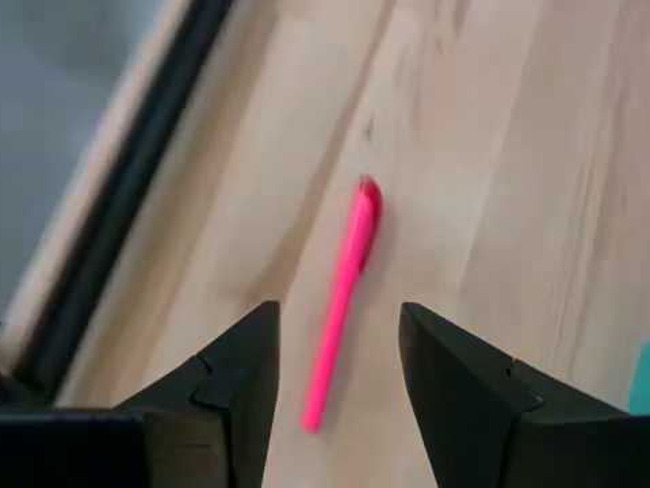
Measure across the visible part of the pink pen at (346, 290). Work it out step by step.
True span ≈ 13.8 cm
Opposite edges: (312, 432), (373, 180)
Apparent span = √((373 − 312)² + (432 − 180)²) = 259 px
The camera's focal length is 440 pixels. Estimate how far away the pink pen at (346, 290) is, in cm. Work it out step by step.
Depth = focal length × true span / apparent span = 440 × 13.8 / 259 = 23.4 cm
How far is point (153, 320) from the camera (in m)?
0.24
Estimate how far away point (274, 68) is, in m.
0.27
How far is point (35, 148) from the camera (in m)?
1.23
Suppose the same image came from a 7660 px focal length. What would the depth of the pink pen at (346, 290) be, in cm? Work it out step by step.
Depth = focal length × true span / apparent span = 7660 × 13.8 / 259 = 408.1 cm
